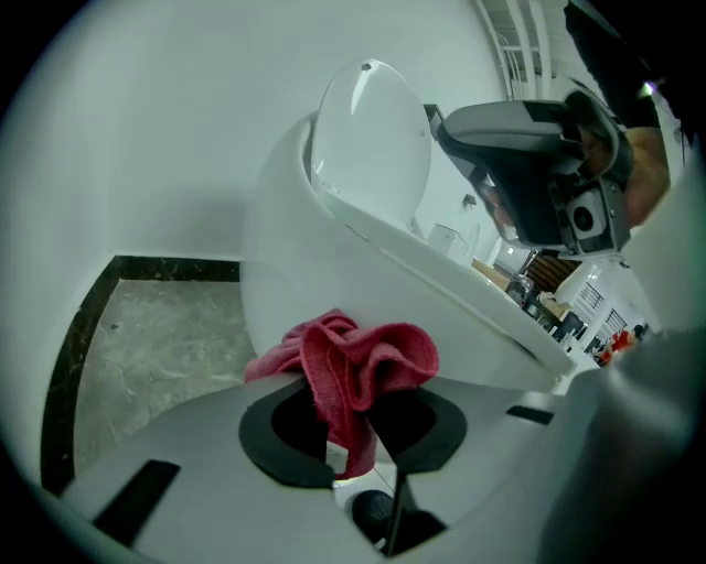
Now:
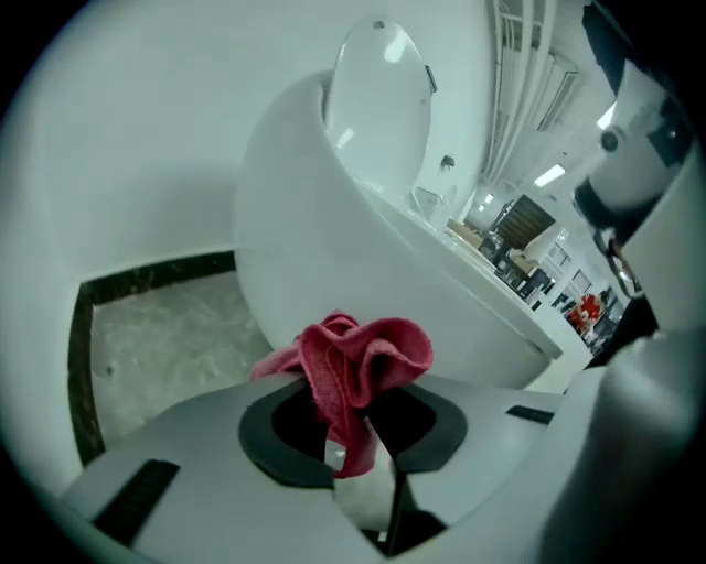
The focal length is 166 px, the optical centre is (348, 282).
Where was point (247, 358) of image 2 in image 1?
[234, 354]
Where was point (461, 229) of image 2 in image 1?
[489, 271]
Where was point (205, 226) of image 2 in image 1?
[229, 237]
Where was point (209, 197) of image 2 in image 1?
[235, 214]
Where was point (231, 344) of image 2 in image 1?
[223, 339]
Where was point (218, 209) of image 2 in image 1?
[242, 225]
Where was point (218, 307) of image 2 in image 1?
[224, 307]
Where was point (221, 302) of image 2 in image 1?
[228, 303]
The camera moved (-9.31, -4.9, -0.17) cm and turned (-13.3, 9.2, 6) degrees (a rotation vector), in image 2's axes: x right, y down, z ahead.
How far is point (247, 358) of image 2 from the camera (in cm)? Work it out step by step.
In image 1: (234, 354)
Lens distortion: too large to triangulate
Depth ≈ 35.7 cm
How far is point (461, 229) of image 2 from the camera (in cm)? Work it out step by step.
In image 1: (489, 271)
Lens distortion: too large to triangulate
Depth ≈ 186.8 cm
